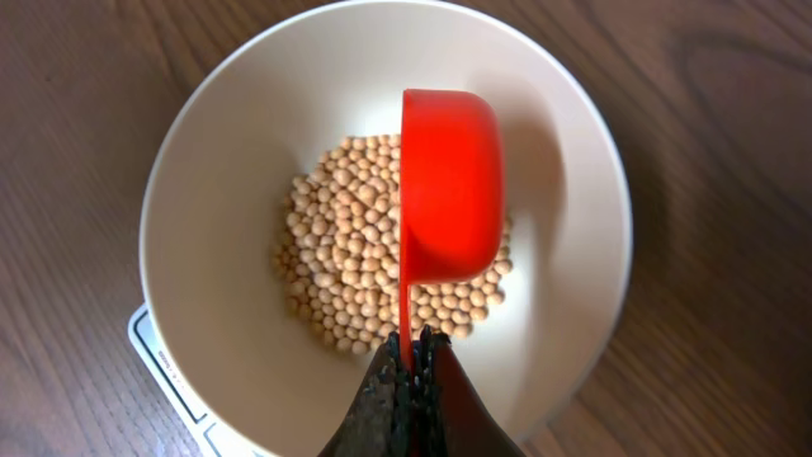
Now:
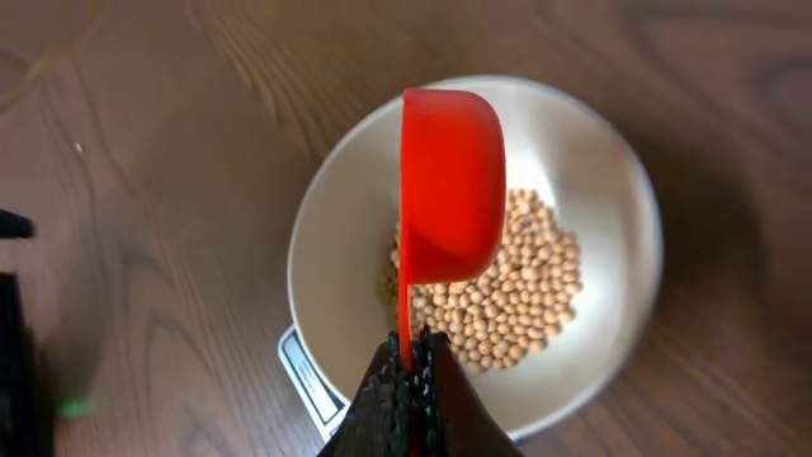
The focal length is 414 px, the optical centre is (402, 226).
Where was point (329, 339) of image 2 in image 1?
[203, 339]
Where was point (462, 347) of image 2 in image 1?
[375, 334]
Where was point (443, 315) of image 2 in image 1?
[354, 296]
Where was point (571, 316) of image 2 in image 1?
[500, 299]
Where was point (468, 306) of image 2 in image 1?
[385, 285]
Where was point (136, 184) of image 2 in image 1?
out of view
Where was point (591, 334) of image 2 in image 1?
[526, 324]
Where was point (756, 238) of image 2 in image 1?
[663, 214]
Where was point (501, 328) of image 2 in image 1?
[423, 311]
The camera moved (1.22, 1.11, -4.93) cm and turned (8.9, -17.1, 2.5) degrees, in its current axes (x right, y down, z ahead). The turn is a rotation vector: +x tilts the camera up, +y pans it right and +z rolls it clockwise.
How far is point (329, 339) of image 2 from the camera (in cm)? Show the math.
Same point in image 1: (203, 339)
Lens distortion: small
Without the rotation = (203, 339) rotated by (-8.9, 17.1, -2.5) degrees = (339, 404)
Disparity in y = 404 − 339 = 65 px
Pixels from centre = 404 − 226 = 178 px
Depth = (focal length × move down − pixels from centre × move ahead) ÷ disparity = (414 × 1.11 − 178 × (-4.93)) ÷ 65 = (459.54 − (-877.54)) ÷ 65 = 1337.08 ÷ 65 = 20.6 cm
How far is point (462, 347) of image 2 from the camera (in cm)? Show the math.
Same point in image 1: (375, 334)
Lens distortion: small
Without the rotation = (375, 334) rotated by (-8.9, 17.1, -2.5) degrees = (509, 409)
Disparity in y = 409 − 347 = 62 px
Pixels from centre = 409 − 226 = 183 px
Depth = (focal length × move down − pixels from centre × move ahead) ÷ disparity = (414 × 1.11 − 183 × (-4.93)) ÷ 62 = (459.54 − (-902.19)) ÷ 62 = 1361.73 ÷ 62 = 22.0 cm
